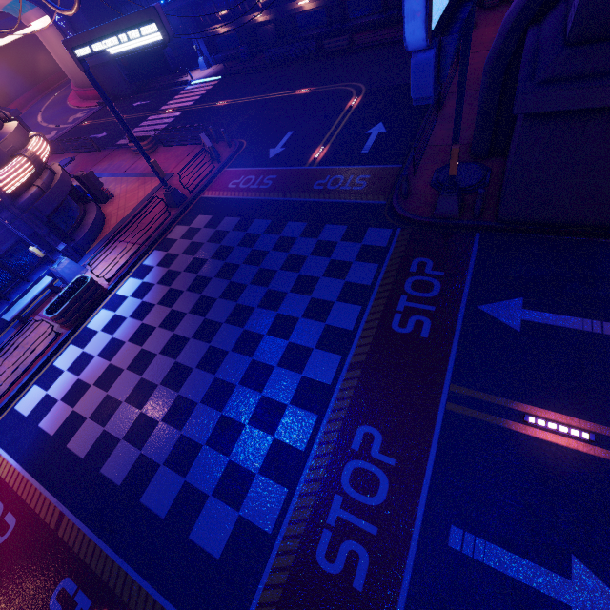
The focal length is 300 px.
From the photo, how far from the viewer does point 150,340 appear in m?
11.4

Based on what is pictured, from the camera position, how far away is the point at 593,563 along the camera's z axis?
5.26 meters

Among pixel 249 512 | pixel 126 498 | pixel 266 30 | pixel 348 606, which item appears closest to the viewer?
pixel 348 606

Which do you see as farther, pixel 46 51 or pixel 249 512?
pixel 46 51

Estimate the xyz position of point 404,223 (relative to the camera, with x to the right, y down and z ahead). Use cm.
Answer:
(373, -305, 1143)

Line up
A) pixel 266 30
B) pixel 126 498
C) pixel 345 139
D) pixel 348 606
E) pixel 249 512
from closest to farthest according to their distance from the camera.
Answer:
pixel 348 606, pixel 249 512, pixel 126 498, pixel 345 139, pixel 266 30

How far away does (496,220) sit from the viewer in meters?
10.1

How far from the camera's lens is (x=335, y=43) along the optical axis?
24.9 m

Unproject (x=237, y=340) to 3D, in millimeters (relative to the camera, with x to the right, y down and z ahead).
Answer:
(-2263, 1204, 10273)

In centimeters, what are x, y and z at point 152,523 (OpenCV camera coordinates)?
(-380, 544, 759)

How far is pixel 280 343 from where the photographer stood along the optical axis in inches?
383

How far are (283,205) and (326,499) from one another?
11.8 meters

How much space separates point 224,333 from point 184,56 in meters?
40.3

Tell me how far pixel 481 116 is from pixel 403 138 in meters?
4.35

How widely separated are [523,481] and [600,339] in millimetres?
3989

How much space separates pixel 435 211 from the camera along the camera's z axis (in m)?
10.8

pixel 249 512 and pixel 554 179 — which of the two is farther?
pixel 554 179

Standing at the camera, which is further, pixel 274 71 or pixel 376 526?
pixel 274 71

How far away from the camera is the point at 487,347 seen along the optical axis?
7914 mm

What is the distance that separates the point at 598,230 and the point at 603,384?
15.8 feet

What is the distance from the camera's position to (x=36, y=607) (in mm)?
7180

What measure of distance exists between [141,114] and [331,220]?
97.6 feet

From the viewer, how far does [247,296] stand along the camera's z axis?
448 inches
